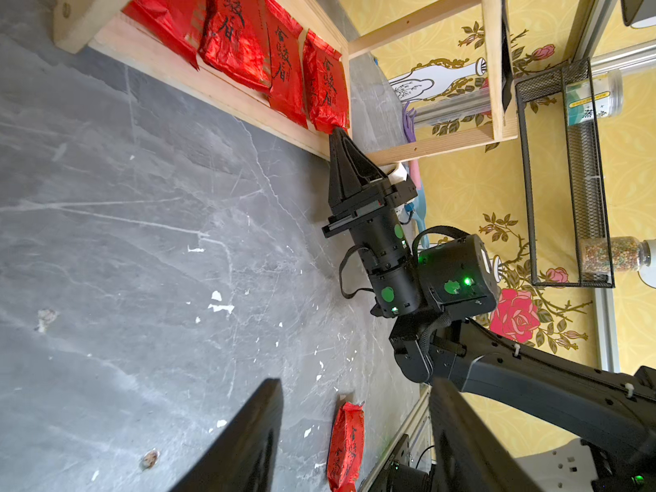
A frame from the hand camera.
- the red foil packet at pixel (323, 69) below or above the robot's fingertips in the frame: above
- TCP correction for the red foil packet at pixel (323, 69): 3.0 centimetres to the left and 10.7 centimetres up
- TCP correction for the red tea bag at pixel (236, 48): 8.6 centimetres to the left and 11.4 centimetres up
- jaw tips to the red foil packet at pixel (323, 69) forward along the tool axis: 28.3 centimetres
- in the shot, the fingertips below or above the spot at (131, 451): above
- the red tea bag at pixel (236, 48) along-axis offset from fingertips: 18.2 centimetres
